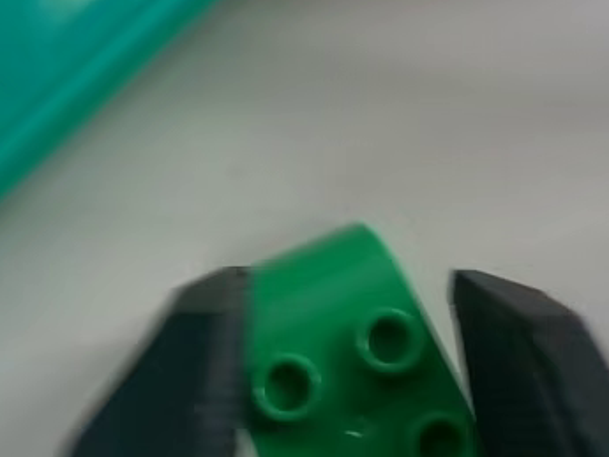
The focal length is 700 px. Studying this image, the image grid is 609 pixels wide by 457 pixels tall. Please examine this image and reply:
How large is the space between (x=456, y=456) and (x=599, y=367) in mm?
31

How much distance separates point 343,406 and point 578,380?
3.6cm

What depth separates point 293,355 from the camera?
0.101m

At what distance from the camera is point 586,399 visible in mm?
70

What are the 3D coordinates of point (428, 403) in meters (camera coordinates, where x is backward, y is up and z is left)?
(-0.102, -0.026, -0.018)

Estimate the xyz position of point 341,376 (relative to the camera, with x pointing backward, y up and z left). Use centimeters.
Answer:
(-10.1, -2.2, -0.5)

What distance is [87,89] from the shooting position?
10.7cm

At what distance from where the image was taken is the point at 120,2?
0.345 feet

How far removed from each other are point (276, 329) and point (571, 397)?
0.151 feet

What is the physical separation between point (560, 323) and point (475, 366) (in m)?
0.020

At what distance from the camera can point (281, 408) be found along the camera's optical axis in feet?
0.321

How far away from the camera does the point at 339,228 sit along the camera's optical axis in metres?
0.132

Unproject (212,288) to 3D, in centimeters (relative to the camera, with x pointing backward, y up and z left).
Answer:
(-10.2, -0.9, 1.3)

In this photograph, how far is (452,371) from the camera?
0.346ft

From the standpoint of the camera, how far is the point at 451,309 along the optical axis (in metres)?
0.123

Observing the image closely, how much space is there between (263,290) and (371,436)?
0.098ft

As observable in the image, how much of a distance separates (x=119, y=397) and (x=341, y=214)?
6.6 centimetres

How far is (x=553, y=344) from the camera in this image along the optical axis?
0.080 metres
